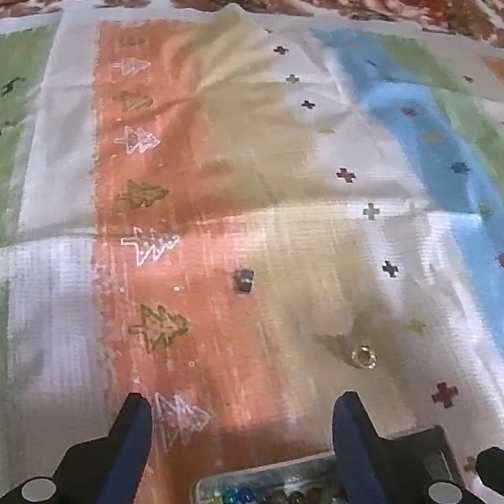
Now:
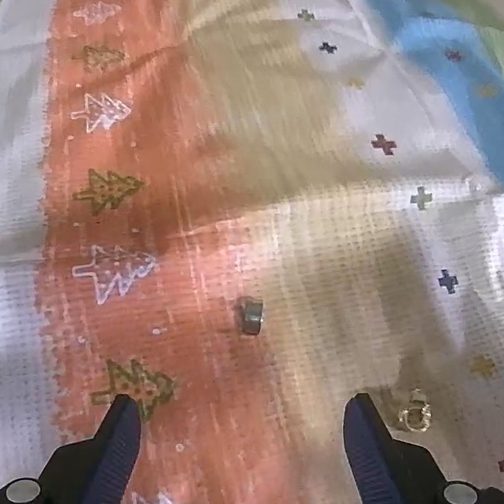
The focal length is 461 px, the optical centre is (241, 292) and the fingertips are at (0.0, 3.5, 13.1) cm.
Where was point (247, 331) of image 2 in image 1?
[241, 291]
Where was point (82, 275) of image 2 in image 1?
[128, 244]
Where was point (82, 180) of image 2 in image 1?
[123, 186]
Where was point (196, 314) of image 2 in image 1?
[205, 279]
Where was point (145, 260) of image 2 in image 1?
[172, 238]
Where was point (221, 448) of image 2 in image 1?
[221, 366]
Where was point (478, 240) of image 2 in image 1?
[414, 242]
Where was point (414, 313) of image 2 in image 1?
[363, 288]
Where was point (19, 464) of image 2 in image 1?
[70, 368]
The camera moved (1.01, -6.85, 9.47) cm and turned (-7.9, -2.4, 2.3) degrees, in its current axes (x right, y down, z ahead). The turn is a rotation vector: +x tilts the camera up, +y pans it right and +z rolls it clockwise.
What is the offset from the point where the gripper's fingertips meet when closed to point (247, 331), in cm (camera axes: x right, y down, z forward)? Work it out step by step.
Match in image 1: (241, 291)
Lens distortion: small
With the camera's turn undone = (241, 291) rotated by (7.9, 2.4, -2.3) degrees = (259, 227)
Parallax in y = 227 - 331 = -104 px
Pixels from centre = 227 - 292 = -65 px
Depth = (focal length * move down - pixels from centre * move ahead) / parallax = (461 * (-6.85) - (-65) * 9.47) / (-104) = (-3157.85 - (-615.55)) / (-104) = -2542.3 / (-104) = 24.4 cm
Right of the camera = (x - centre x) * depth / focal length = (247 - 241) * 24.4 / 461 = 0.3 cm
Down from the camera = (y - centre y) * depth / focal length = (331 - 292) * 24.4 / 461 = 2.1 cm
Offset = (right, down, depth) - fingertips = (0.3, 2.1, 24.4) - (0.0, 3.5, 13.1) = (0.3, -1.4, 11.3) cm
Between the fingers? no
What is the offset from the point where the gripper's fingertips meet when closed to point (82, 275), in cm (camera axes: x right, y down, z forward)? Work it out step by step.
Match in image 1: (128, 244)
Lens distortion: small
With the camera's turn undone = (128, 244) rotated by (7.9, 2.4, -2.3) degrees = (143, 183)
Parallax in y = 183 - 275 = -92 px
Pixels from centre = 183 - 292 = -109 px
Depth = (focal length * move down - pixels from centre * move ahead) / parallax = (461 * (-6.85) - (-109) * 9.47) / (-92) = (-3157.85 - (-1032.23)) / (-92) = -2125.62 / (-92) = 23.1 cm
Right of the camera ≈ -8.3 cm
Down from the camera ≈ -0.9 cm
Offset = (right, down, depth) - fingertips = (-8.3, -0.9, 23.1) - (0.0, 3.5, 13.1) = (-8.3, -4.4, 10.0) cm
Between the fingers? no
